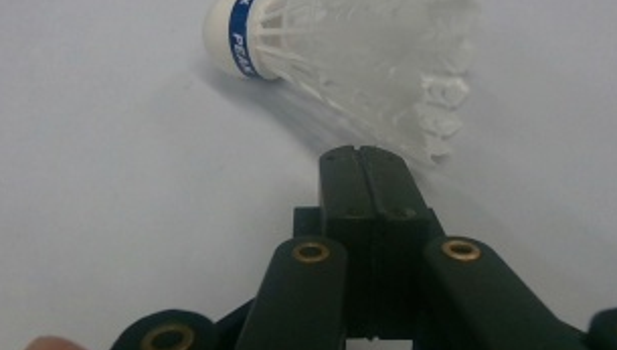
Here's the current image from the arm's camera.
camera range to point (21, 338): 4.5 inches
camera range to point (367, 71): 3.9 inches
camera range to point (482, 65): 5.9 inches
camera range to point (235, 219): 5.0 inches
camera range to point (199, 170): 5.3 inches
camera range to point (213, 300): 4.6 inches
